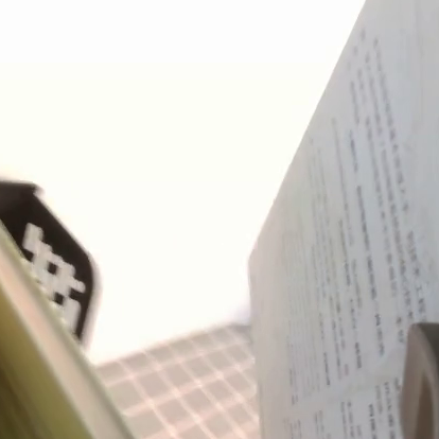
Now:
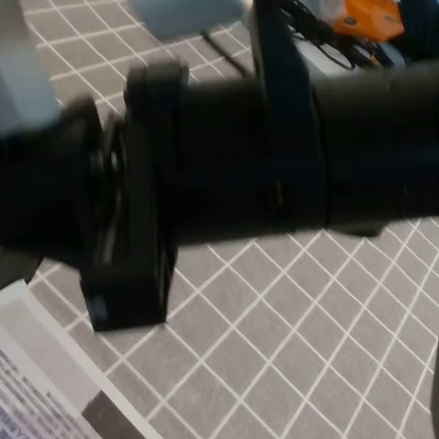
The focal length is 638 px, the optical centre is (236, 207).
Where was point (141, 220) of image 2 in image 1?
out of view
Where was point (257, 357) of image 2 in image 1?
out of view
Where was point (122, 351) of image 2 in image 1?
out of view
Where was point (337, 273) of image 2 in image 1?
out of view
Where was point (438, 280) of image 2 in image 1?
out of view
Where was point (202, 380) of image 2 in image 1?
out of view
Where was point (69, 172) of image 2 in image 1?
out of view
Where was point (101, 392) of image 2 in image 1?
out of view
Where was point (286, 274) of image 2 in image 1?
out of view
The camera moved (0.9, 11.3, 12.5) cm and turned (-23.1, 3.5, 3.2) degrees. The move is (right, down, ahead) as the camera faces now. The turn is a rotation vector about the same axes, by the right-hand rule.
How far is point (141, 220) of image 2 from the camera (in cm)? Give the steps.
Same point in image 1: out of view, so can't triangulate
Depth ≈ 17.0 cm
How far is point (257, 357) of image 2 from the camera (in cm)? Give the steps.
Same point in image 1: out of view, so can't triangulate
Depth ≈ 49.1 cm
